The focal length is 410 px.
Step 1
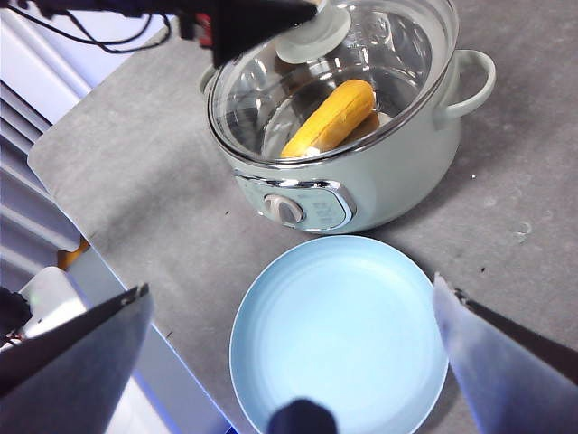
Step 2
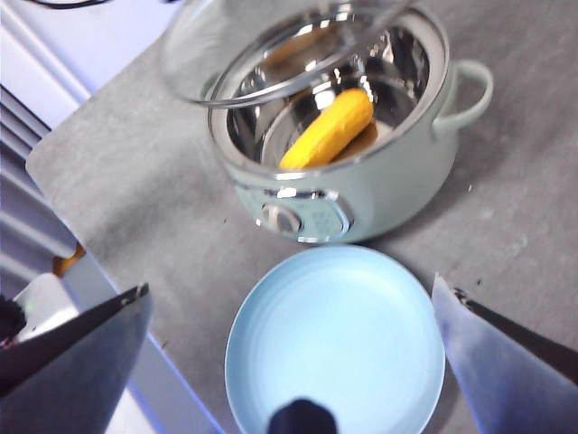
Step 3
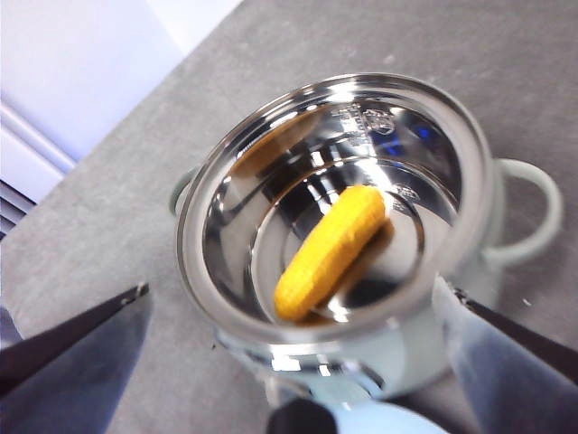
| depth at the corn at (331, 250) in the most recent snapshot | 32.5 cm |
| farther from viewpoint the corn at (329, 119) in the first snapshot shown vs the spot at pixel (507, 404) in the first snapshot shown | the corn at (329, 119) in the first snapshot shown |
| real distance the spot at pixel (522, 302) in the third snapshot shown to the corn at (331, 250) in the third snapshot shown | 15.8 cm |
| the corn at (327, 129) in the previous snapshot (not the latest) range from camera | 42.4 cm |
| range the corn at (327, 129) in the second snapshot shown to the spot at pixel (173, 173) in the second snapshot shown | 27.9 cm |
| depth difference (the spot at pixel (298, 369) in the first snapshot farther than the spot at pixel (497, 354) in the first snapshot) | 27.9 cm |
